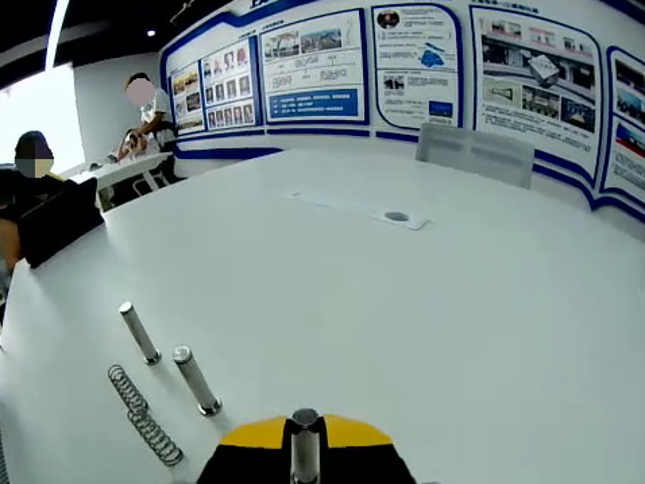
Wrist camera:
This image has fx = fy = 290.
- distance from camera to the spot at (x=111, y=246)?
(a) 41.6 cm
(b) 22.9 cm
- a
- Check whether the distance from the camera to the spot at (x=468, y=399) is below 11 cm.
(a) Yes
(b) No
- b
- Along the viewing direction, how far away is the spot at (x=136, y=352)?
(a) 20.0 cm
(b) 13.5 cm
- a
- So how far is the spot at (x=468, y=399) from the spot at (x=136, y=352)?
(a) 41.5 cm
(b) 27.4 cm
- b
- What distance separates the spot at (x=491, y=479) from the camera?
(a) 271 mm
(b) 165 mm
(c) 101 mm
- c
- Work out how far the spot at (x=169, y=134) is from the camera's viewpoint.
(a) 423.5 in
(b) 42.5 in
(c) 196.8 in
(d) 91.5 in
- d
